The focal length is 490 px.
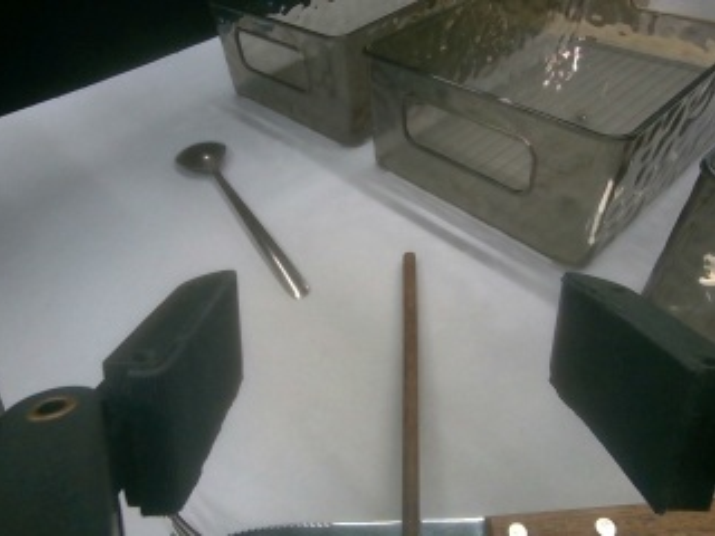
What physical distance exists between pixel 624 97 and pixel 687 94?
15.7 cm

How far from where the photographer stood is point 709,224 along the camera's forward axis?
0.589 ft

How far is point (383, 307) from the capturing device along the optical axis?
24.1 cm

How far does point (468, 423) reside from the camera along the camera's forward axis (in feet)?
0.638

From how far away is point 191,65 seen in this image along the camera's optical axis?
0.469m

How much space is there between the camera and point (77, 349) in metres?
0.237

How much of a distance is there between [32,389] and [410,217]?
0.211 meters

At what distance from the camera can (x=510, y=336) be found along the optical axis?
0.221m

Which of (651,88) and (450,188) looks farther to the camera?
(651,88)

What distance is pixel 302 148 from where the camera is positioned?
1.143 feet

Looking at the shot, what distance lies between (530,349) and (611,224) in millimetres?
76

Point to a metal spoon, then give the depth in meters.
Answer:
(244,211), 0.301 meters

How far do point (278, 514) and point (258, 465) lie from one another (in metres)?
0.021

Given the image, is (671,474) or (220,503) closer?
(671,474)

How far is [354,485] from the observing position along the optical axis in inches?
7.13

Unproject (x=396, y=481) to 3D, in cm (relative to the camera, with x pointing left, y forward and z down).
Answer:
(-1.4, 18.1, 8.0)

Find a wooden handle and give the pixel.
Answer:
[590,519]

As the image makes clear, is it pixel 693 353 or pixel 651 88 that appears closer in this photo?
pixel 693 353

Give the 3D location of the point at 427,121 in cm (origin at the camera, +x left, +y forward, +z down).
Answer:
(-3.8, 26.5, -8.0)
